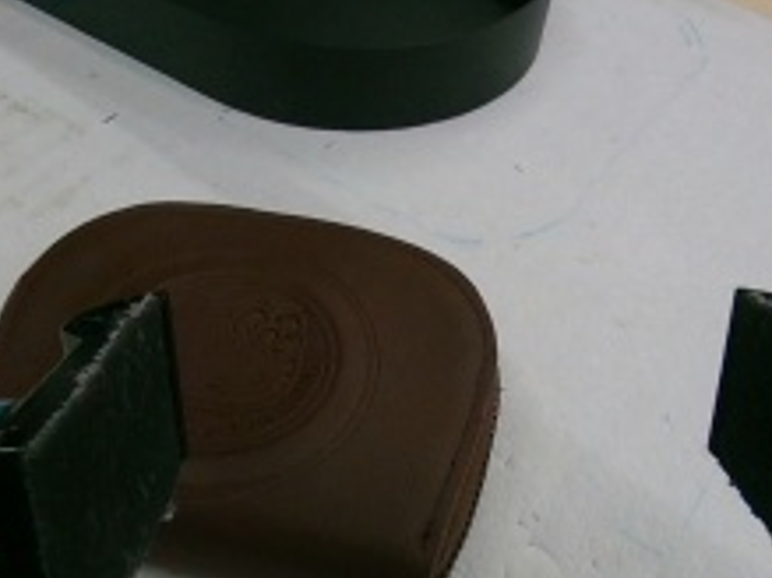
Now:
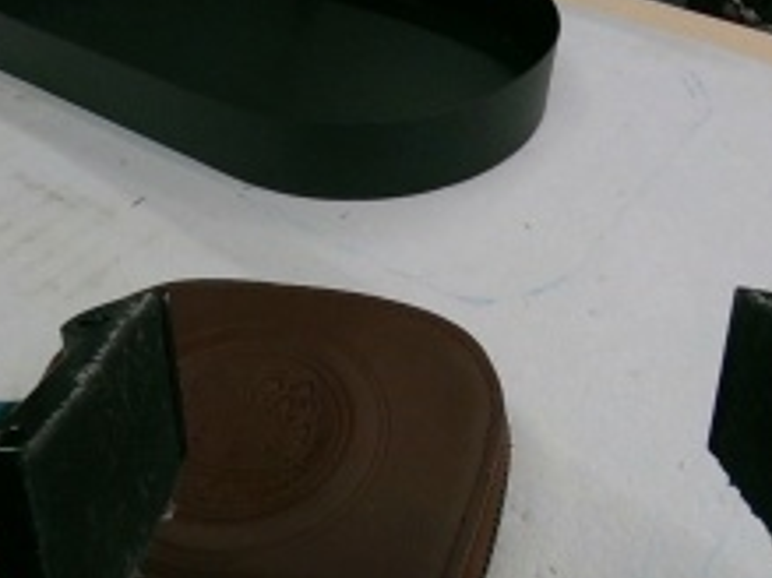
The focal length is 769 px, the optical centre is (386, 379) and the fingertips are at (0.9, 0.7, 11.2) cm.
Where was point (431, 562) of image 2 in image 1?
[419, 505]
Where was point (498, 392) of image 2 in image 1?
[491, 335]
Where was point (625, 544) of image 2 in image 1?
[609, 494]
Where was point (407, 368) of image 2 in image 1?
[398, 305]
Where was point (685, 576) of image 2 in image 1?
[667, 527]
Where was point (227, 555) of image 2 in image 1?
[208, 490]
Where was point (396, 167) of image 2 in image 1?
[386, 98]
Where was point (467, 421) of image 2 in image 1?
[458, 363]
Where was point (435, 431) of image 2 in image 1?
[426, 372]
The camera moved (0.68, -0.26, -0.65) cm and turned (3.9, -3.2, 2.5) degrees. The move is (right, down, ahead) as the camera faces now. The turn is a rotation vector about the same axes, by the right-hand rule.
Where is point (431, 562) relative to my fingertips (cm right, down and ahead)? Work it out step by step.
Same point in image 1: (419, 505)
Lens distortion: small
Without the rotation = (419, 505) rotated by (-3.9, 3.2, -2.5) degrees = (470, 558)
Parallax in x = 470 - 431 = 39 px
Pixels from centre = 470 - 386 = 84 px
Depth = (focal length × move right - pixels from centre × move ahead) / parallax = (769 × 0.68 - 84 × (-0.65)) / 39 = (522.92 - (-54.6)) / 39 = 577.52 / 39 = 14.8 cm
Right of the camera = (x - centre x) × depth / focal length = (431 - 386) × 14.8 / 769 = 0.9 cm
Down from the camera = (y - centre y) × depth / focal length = (562 - 379) × 14.8 / 769 = 3.5 cm
From the fingertips = (right, down, depth) - fingertips = (0.9, 3.5, 14.8) - (0.9, 0.7, 11.2) = (0.0, 2.8, 3.6) cm
Between the fingers? no
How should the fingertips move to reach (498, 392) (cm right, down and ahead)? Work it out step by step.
Same point in image 1: (491, 335)
Lens distortion: small
Without the rotation = (491, 335) rotated by (-3.9, 3.2, -2.5) degrees = (534, 382)
Parallax in x = 534 - 498 = 36 px
Pixels from centre = 534 - 386 = 148 px
Depth = (focal length × move right - pixels from centre × move ahead) / parallax = (769 × 0.68 - 148 × (-0.65)) / 36 = (522.92 - (-96.2)) / 36 = 619.12 / 36 = 17.2 cm
Right of the camera = (x - centre x) × depth / focal length = (498 - 386) × 17.2 / 769 = 2.5 cm
Down from the camera = (y - centre y) × depth / focal length = (392 - 379) × 17.2 / 769 = 0.3 cm
From the fingertips = (right, down, depth) - fingertips = (2.5, 0.3, 17.2) - (0.9, 0.7, 11.2) = (1.6, -0.4, 6.0) cm
Between the fingers? no
